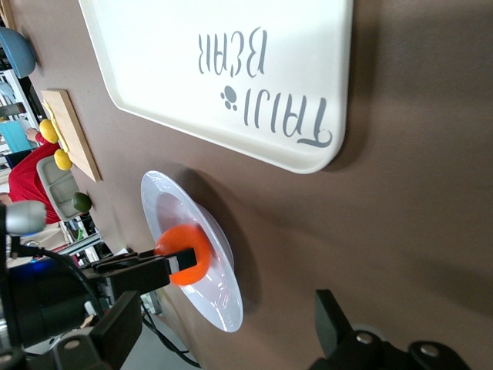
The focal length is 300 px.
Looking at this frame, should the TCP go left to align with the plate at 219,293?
Yes.

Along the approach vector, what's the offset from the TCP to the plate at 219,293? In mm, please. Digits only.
206

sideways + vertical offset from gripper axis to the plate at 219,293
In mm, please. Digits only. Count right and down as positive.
-23, 101

